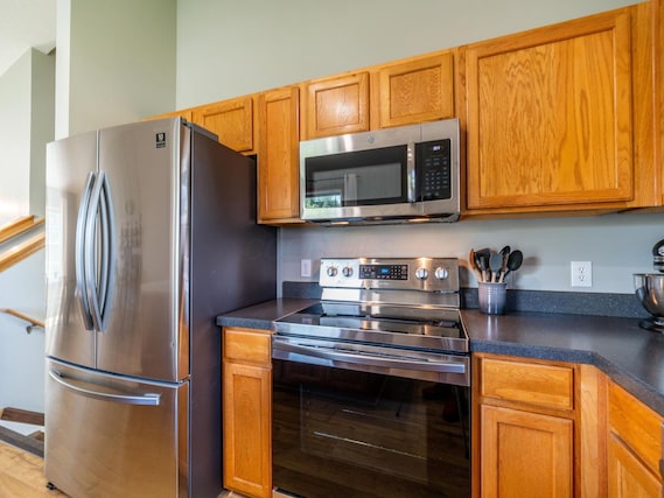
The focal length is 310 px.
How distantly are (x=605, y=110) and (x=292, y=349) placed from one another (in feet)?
5.27

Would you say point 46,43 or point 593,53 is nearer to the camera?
point 593,53

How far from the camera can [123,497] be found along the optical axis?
4.55ft

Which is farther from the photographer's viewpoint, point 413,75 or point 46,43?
point 46,43

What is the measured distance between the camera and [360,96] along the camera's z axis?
1.64 meters

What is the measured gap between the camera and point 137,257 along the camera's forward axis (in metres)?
1.37

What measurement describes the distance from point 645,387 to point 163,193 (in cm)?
169

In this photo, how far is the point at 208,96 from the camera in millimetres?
2465

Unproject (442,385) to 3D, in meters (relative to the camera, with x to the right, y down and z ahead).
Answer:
(0.40, 0.49, 1.16)

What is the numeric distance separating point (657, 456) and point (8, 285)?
141 inches

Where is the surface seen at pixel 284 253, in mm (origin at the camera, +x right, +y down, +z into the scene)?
(-335, 32, 2148)

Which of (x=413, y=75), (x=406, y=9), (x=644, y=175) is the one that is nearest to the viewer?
(x=644, y=175)

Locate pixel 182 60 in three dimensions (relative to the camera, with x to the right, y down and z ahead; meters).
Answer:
(-1.25, -1.58, 2.56)

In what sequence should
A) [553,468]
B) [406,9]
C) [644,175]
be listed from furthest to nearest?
[406,9] → [644,175] → [553,468]

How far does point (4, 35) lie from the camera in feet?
9.84

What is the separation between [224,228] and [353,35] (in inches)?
59.1

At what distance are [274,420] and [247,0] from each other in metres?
2.84

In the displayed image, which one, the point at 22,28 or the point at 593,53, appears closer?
the point at 593,53

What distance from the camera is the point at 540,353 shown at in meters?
1.06

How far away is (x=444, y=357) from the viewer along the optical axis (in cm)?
115

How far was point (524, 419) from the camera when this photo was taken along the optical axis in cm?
109

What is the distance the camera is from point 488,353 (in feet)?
3.71

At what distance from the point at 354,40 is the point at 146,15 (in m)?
1.66
